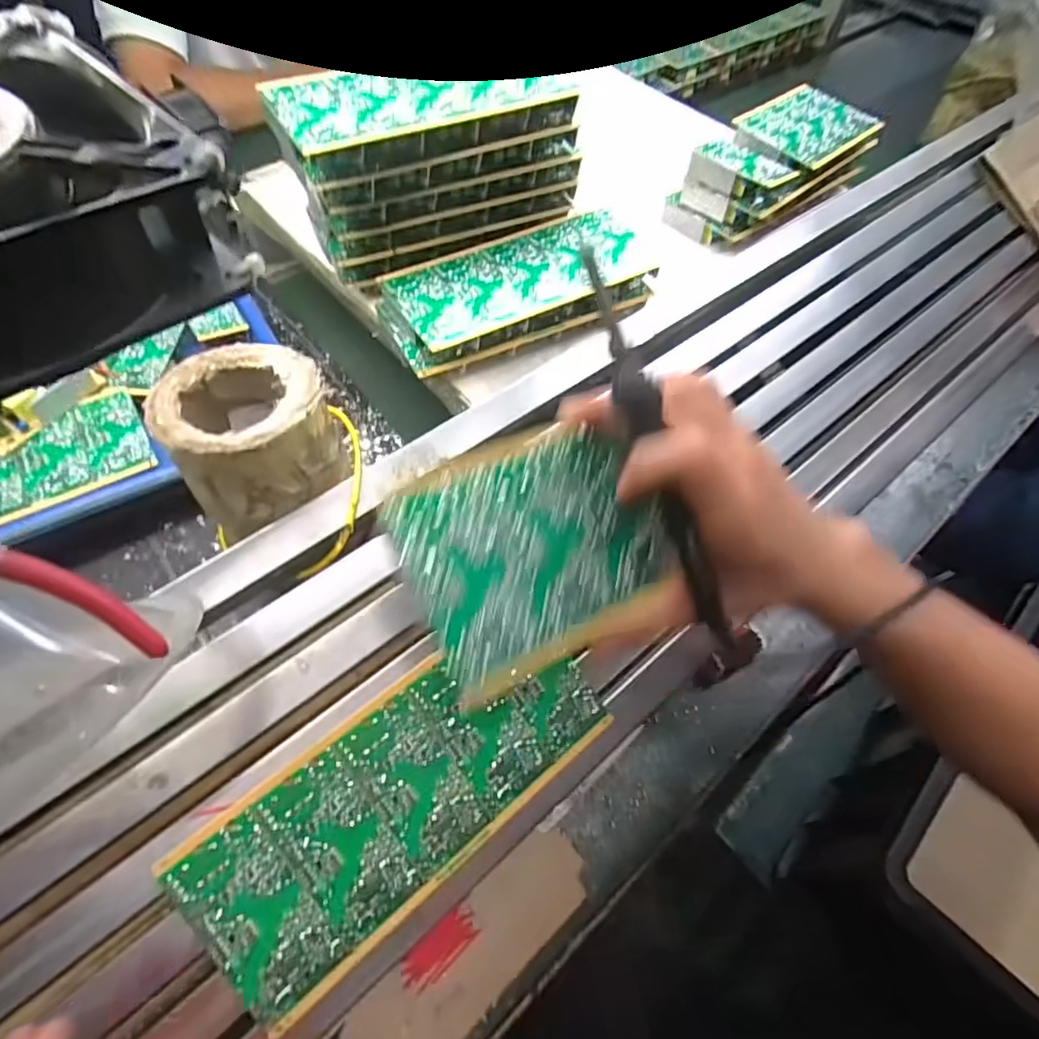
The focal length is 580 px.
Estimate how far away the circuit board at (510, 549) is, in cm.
26.4
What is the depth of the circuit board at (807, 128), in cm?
56.1
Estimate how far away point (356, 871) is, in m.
0.299
